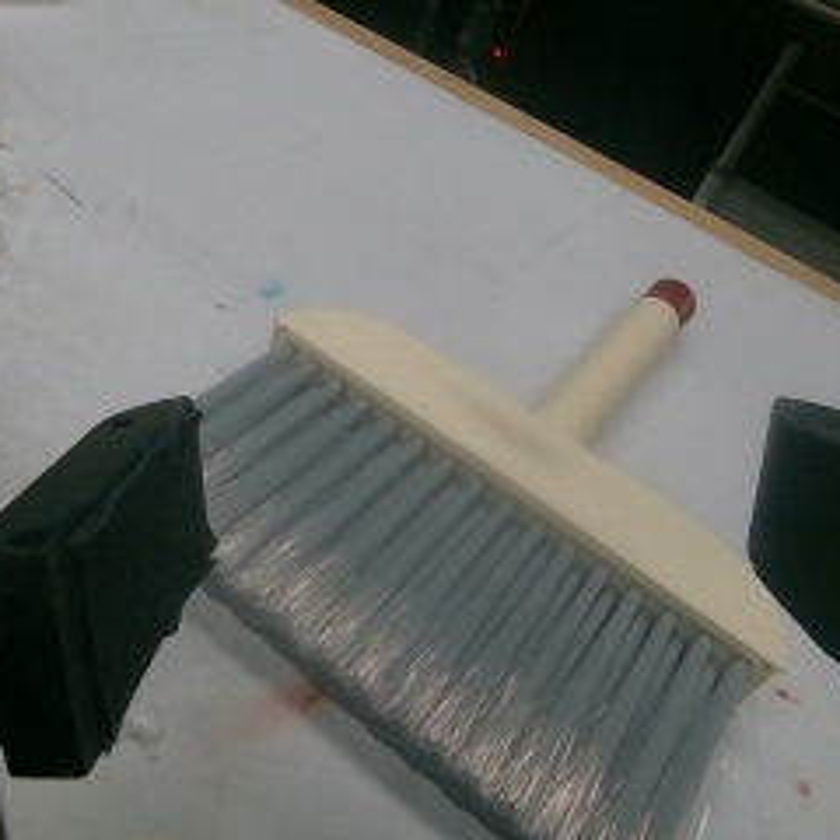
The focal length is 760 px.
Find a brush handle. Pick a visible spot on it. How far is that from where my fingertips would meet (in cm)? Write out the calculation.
Where the fingertips would meet: pixel (479, 464), depth ≈ 11.2 cm
Brush handle: pixel (628, 351), depth ≈ 28.6 cm
Forward = object depth - fingertip depth = 28.6 - 11.2 = 17.4 cm
Right of the fingertips ≈ 7.0 cm
Down from the fingertips ≈ -3.2 cm
Distance = sqrt(forward^2 + right^2 + down^2) = sqrt(17.4^2 + 7.0^2 + (-3.2)^2) = 19.0 cm
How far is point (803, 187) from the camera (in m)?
1.514
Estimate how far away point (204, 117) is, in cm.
35.2
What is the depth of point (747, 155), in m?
1.547
